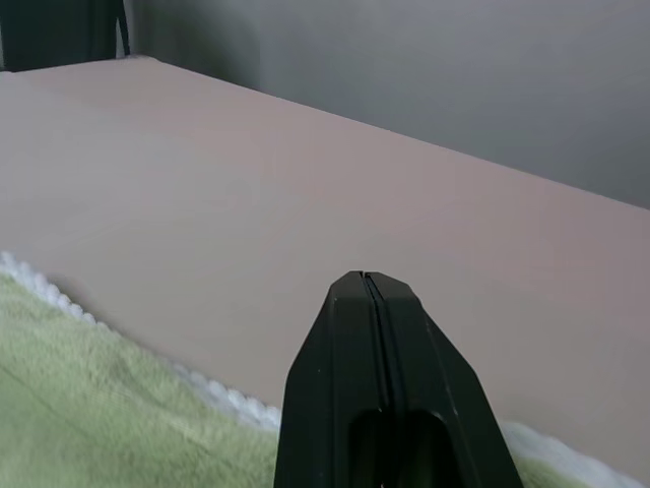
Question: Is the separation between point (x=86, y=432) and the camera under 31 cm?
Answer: Yes

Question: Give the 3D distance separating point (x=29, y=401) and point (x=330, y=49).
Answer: Straight line: 84.1 cm.

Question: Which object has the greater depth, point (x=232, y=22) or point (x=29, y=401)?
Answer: Point (x=232, y=22) is further away.

